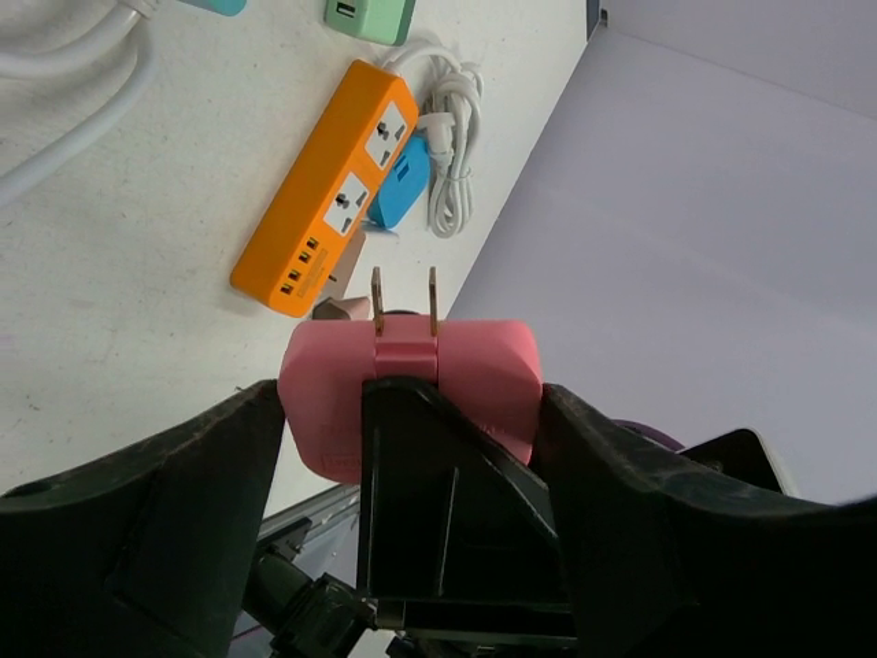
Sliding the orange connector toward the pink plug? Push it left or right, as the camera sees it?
right
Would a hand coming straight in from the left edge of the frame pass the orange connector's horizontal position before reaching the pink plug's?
yes
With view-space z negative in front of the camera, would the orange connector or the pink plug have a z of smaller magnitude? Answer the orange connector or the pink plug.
the pink plug
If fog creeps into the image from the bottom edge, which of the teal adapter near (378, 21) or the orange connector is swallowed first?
the orange connector
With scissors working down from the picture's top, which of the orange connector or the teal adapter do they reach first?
the teal adapter
